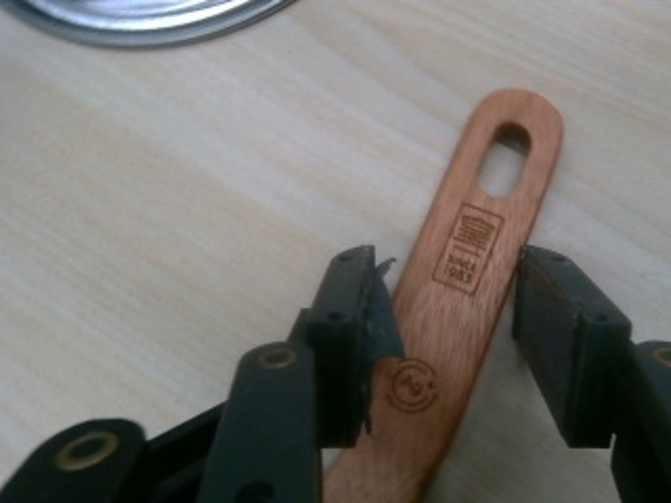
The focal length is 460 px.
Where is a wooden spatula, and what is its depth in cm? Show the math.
Pixel: (462, 304)
Endpoints: (396, 285), (496, 323)
Size in the image = √((496 − 396)² + (323 − 285)²) = 107 px
Real size ≈ 2.6 cm
Depth = focal length × real size ÷ size in the image = 460 × 2.6 ÷ 107 = 11.2 cm
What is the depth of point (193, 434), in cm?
6.2
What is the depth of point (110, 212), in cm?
12.9
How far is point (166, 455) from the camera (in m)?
0.058
